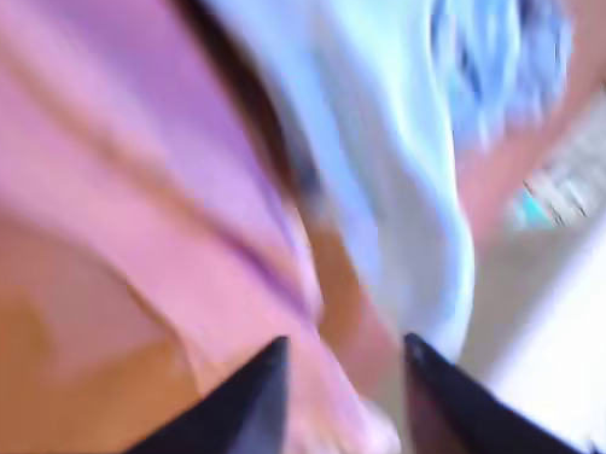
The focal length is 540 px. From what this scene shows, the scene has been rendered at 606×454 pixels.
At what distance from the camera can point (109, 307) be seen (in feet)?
0.710

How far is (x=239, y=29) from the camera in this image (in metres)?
0.180

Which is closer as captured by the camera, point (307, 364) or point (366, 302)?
point (307, 364)

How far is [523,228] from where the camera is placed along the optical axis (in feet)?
0.878

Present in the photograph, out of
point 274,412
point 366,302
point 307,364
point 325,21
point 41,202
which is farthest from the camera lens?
point 366,302

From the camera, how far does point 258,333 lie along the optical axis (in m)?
0.207

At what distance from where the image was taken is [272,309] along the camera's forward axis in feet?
0.675

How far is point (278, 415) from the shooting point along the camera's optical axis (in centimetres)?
11.6

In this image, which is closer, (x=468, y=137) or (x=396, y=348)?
(x=468, y=137)

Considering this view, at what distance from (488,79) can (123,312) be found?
0.177 meters

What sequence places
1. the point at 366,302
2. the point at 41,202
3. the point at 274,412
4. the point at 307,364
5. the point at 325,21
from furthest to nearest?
1. the point at 366,302
2. the point at 307,364
3. the point at 41,202
4. the point at 325,21
5. the point at 274,412

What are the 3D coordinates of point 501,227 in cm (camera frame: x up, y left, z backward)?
(0.0, -9.8, -26.5)

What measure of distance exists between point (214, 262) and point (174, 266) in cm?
1.4

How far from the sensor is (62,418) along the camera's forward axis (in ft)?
0.703

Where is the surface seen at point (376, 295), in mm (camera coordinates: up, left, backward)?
(-23, -24, -180)

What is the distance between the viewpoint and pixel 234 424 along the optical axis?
0.296 feet

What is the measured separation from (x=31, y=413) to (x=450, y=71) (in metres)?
0.209

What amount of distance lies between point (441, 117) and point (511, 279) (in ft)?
0.402

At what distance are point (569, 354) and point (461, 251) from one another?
0.142 meters

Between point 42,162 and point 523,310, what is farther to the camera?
point 523,310

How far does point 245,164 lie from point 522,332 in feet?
0.532

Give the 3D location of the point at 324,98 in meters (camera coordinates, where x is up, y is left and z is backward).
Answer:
(0.041, -0.007, -0.173)

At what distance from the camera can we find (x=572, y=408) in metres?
0.260
